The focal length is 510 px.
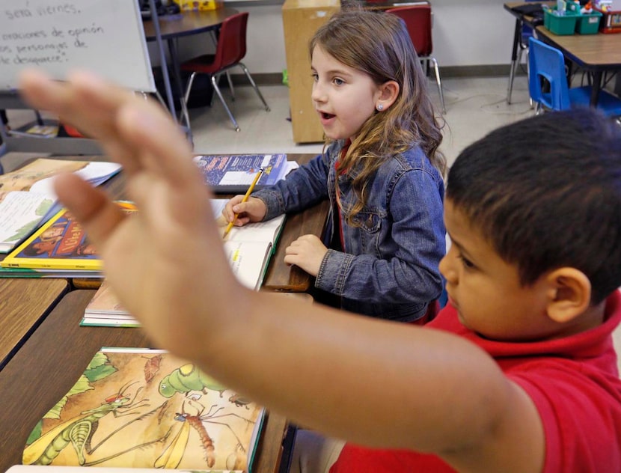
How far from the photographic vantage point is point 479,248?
503 mm

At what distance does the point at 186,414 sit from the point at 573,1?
11.4ft

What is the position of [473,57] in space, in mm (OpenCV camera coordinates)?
(1601, -1763, 5012)

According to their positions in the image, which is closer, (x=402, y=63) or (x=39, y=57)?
(x=402, y=63)

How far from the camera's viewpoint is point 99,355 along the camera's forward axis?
86 centimetres

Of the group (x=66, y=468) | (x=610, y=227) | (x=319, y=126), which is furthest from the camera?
(x=319, y=126)

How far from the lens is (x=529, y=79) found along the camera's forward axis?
3029mm

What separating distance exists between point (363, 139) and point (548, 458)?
0.88 m

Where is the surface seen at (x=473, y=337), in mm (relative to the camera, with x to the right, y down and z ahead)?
(195, 121, 608)

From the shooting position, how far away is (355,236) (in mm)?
1255

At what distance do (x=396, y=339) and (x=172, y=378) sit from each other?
588 millimetres

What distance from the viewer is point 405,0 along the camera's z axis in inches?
181

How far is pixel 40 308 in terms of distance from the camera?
39.4 inches

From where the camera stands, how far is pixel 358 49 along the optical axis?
115 cm

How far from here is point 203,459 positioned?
0.66 metres

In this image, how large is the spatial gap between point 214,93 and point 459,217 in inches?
188

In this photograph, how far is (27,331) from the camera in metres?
0.94

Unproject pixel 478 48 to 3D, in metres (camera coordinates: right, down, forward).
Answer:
(1.64, -1.84, 4.97)

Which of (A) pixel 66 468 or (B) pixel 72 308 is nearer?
(A) pixel 66 468

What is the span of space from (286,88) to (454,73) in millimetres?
1682

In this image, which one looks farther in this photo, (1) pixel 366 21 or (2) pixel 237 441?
(1) pixel 366 21

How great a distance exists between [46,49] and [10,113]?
323cm

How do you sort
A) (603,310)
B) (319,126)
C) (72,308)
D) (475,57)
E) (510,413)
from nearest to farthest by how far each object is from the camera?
(510,413)
(603,310)
(72,308)
(319,126)
(475,57)
